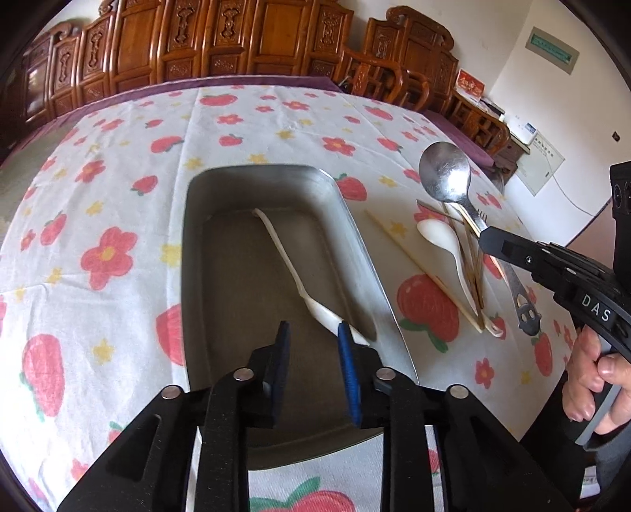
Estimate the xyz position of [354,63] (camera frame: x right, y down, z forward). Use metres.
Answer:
(0.181, -0.936, 0.804)

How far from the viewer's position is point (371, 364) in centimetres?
8.5

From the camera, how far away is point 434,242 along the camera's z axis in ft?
0.829

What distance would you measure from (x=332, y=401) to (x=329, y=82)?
1.241m

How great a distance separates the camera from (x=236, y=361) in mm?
154

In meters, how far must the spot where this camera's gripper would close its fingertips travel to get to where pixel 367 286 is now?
0.055

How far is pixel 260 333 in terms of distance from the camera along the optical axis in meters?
0.169

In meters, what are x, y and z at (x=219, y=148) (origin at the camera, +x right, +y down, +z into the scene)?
(-0.128, -0.160, 0.279)

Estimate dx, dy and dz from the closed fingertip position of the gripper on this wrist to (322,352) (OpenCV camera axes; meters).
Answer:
(0.005, 0.028, 0.042)

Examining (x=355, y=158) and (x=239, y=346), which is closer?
(x=239, y=346)

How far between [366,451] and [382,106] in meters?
0.742

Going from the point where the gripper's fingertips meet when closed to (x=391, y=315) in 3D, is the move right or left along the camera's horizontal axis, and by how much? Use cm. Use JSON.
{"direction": "right", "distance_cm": 4.7}

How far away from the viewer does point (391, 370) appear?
77mm

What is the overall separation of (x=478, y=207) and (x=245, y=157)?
1.341 ft

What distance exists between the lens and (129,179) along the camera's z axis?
21.9cm

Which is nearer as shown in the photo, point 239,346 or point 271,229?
point 239,346

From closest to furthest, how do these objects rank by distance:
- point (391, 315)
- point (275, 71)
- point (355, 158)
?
point (391, 315) → point (355, 158) → point (275, 71)

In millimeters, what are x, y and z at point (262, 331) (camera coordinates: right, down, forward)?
(-38, 47, 170)

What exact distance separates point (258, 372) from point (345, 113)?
0.523m

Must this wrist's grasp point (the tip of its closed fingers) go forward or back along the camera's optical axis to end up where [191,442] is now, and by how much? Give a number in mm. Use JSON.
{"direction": "back", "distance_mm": 74}

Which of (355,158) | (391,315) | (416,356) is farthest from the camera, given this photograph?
(355,158)

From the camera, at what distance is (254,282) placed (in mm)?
189

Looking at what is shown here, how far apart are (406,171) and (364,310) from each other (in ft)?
0.931

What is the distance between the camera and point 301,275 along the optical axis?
0.667 feet

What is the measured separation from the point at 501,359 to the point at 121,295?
1.278ft

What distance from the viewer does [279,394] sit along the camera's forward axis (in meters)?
0.078

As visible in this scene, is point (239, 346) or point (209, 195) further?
point (209, 195)
